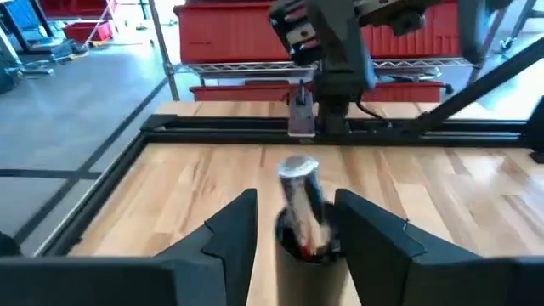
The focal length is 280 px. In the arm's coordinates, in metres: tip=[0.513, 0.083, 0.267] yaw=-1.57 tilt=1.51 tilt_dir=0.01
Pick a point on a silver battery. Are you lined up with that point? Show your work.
Silver battery: at (299, 191)
Where the gripper would land if lowered vertically: (299, 210)
Gap right in the image ≈ 0.000 m
Gap up in the image ≈ -0.005 m (measured parallel to the ground, though from here the point appears above the landing spot)
Image right, in the arm's axes = (cos(yaw), sin(yaw)) = (cos(-1.57), sin(-1.57)) = (0.001, -1.000)
Image up, in the arm's axes = (-sin(yaw), cos(yaw)) = (1.000, 0.001)
Move = gap right · image right + gap up · image up = 0.000 · (0.001, -1.000) + (-0.005) · (1.000, 0.001) = (-0.005, 0.000) m
Goal = tip + move = (0.513, 0.083) + (-0.005, 0.000) = (0.508, 0.083) m
Length of the move = √((-0.005)² + 0.000²) = 0.005 m
Lined up (within 0.02 m)? 0.005 < 0.02, so yes
